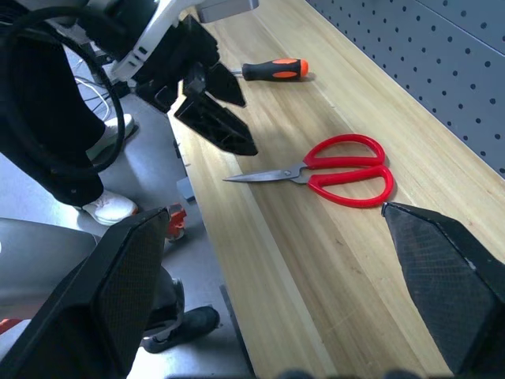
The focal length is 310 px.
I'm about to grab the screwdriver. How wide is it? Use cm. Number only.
2.4
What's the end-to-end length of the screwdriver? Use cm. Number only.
10.1
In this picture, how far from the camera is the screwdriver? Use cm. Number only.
39.9
